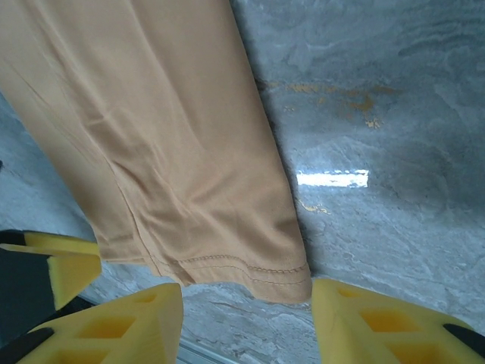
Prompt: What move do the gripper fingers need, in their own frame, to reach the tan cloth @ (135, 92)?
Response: Left by 57 mm, up by 49 mm, forward by 89 mm

